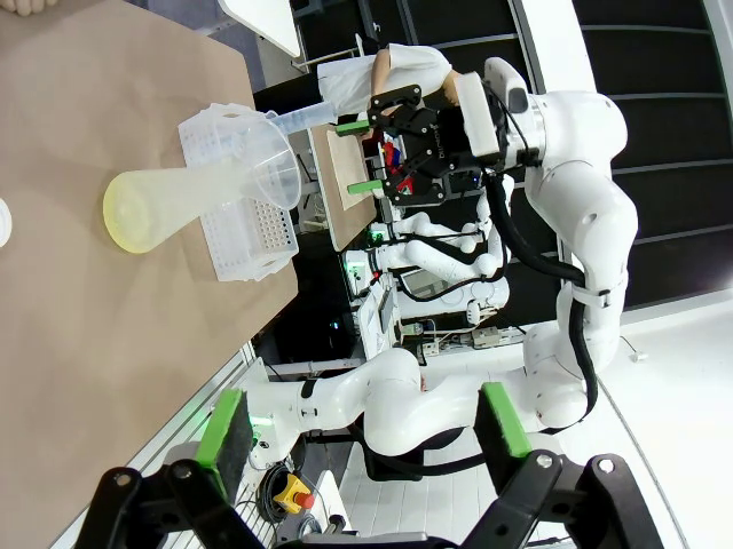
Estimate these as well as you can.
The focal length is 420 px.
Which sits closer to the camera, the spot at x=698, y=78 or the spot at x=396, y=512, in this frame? The spot at x=396, y=512.
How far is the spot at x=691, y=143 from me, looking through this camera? 3.63 meters.
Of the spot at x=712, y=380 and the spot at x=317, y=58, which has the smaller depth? The spot at x=712, y=380.
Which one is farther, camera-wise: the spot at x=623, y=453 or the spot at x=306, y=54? The spot at x=306, y=54.
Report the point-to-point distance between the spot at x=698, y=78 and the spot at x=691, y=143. 0.87 meters.
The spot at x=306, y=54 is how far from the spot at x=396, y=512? 4.95 meters.
